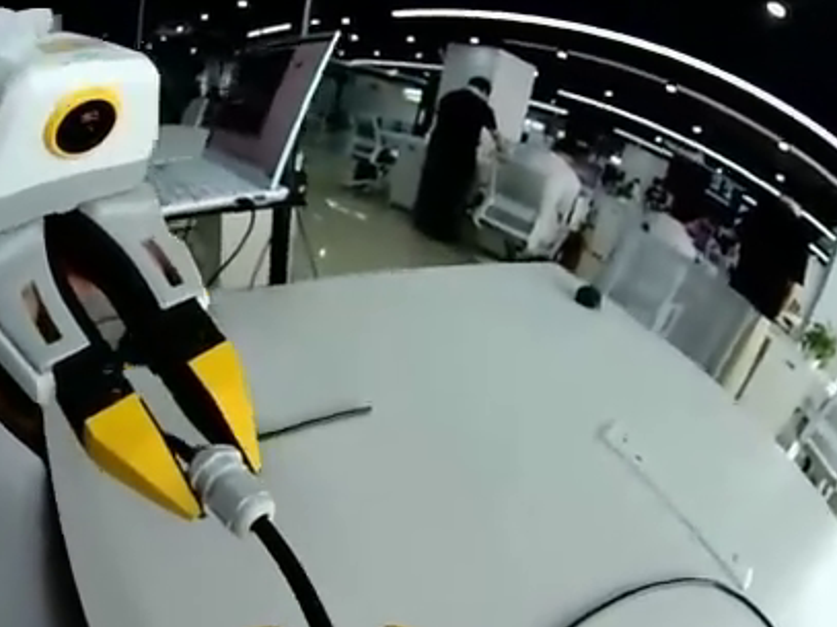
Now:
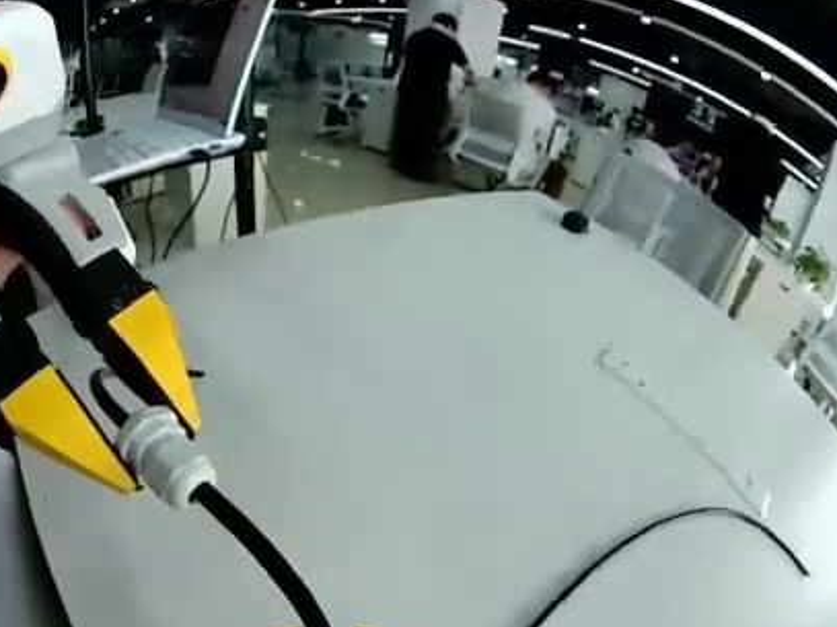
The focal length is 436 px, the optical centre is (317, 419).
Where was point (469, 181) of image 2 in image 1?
[490, 246]
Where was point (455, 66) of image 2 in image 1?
[485, 130]
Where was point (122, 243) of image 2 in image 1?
[199, 293]
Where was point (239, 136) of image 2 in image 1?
[283, 190]
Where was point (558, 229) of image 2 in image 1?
[572, 303]
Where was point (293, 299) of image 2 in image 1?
[319, 352]
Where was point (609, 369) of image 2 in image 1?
[609, 443]
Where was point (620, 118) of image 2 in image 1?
[640, 188]
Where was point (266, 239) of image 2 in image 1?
[301, 290]
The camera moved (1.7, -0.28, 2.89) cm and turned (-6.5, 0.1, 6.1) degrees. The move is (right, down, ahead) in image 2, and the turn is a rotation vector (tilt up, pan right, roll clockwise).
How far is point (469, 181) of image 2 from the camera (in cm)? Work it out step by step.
In image 1: (490, 246)
Lens distortion: too large to triangulate
Depth by eye ≈ 242.3 cm
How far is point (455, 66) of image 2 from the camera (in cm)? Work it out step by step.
In image 1: (485, 130)
Lens distortion: too large to triangulate
Depth by eye ≈ 221.6 cm
